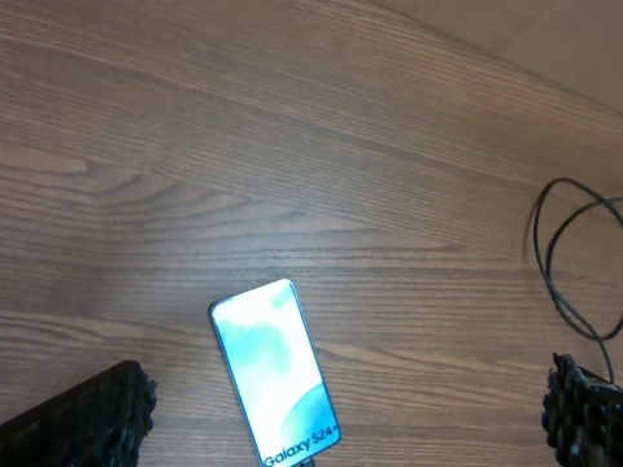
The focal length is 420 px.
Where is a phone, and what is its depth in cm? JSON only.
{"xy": [257, 318], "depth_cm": 37.0}
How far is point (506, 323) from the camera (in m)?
0.491
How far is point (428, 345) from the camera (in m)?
0.445
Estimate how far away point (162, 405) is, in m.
0.341
